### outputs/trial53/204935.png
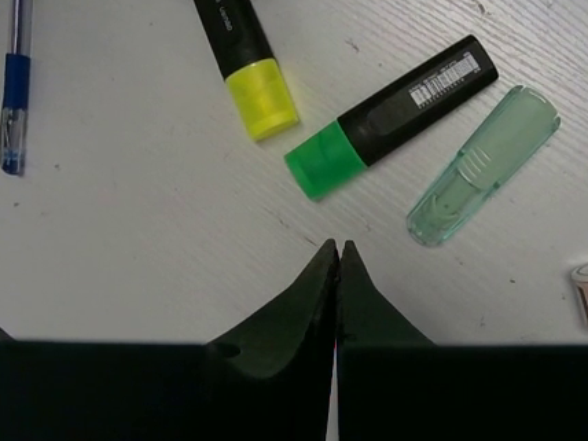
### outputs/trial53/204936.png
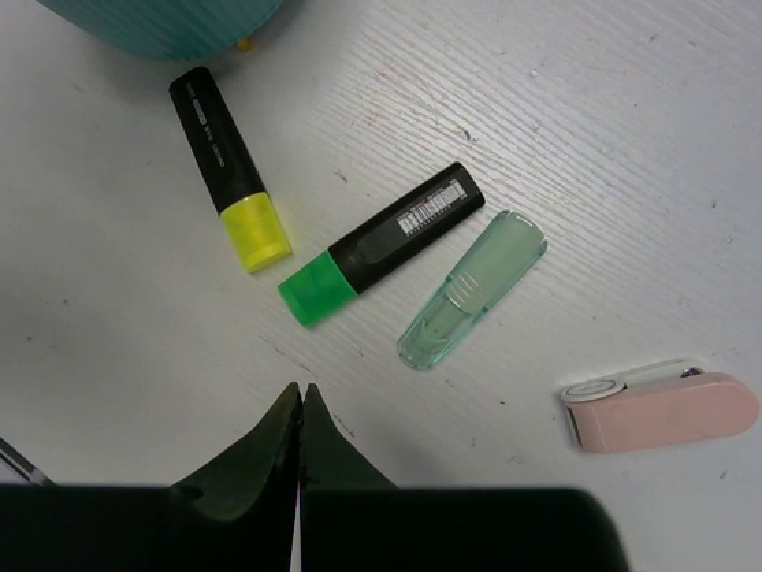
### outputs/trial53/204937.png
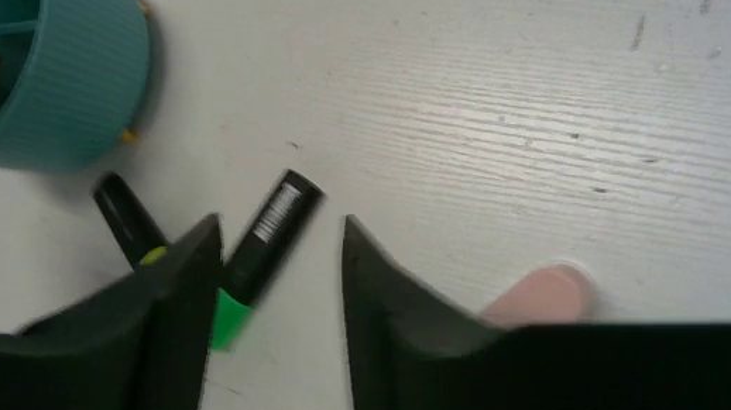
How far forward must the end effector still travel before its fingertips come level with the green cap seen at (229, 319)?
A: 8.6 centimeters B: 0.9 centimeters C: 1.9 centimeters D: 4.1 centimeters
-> D: 4.1 centimeters
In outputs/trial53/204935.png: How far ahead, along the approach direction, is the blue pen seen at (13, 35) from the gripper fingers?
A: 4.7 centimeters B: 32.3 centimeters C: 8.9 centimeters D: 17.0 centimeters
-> D: 17.0 centimeters
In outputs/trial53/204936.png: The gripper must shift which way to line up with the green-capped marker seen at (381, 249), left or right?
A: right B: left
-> A: right
